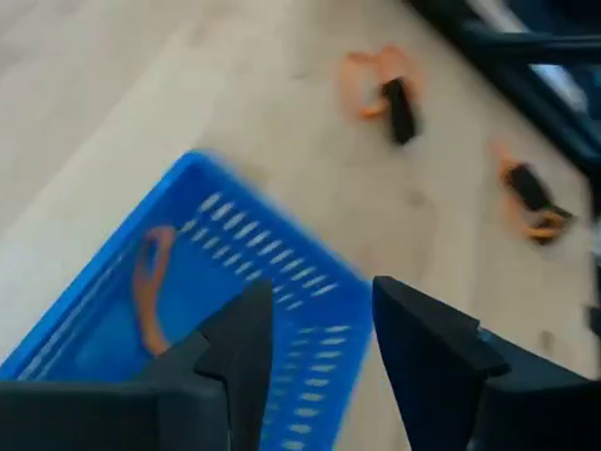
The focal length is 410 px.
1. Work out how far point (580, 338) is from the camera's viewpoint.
395 millimeters.
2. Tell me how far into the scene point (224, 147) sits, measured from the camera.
245 millimeters.
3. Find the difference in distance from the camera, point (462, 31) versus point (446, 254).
105 millimeters.
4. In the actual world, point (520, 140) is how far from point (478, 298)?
223 millimeters.
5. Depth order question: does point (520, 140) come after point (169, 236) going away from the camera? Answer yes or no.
Yes.
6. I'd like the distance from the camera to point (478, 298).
330 millimeters.
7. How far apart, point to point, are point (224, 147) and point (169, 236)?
71 millimeters.
